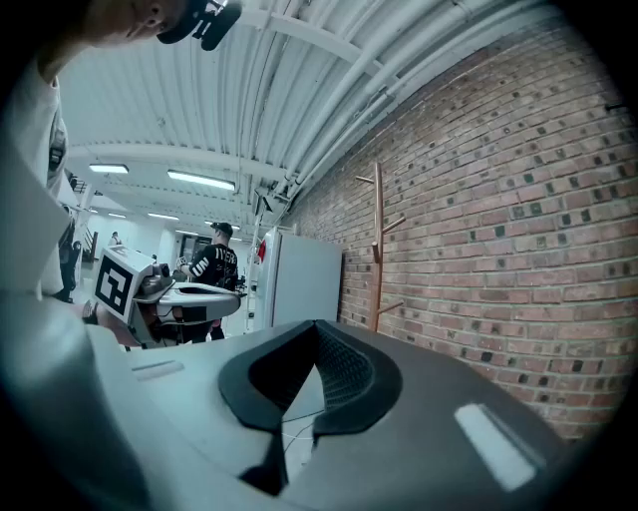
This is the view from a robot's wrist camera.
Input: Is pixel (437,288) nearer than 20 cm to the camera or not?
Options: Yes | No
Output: No
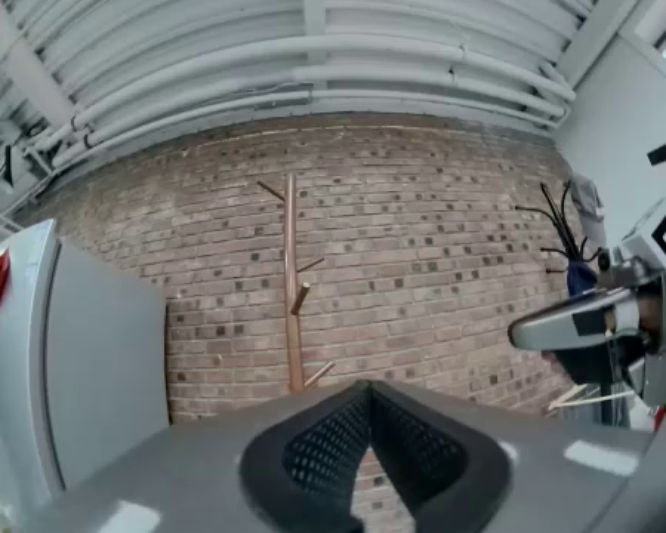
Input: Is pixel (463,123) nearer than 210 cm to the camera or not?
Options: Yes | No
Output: Yes
